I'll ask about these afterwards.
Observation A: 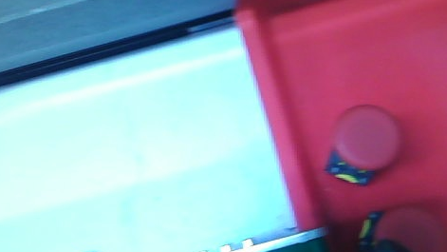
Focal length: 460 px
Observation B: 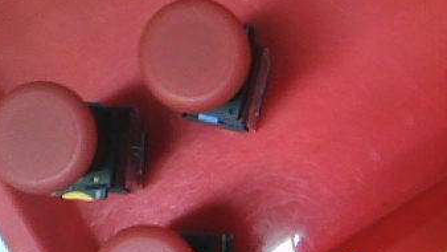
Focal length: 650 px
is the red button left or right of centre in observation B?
left
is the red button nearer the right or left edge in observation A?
right
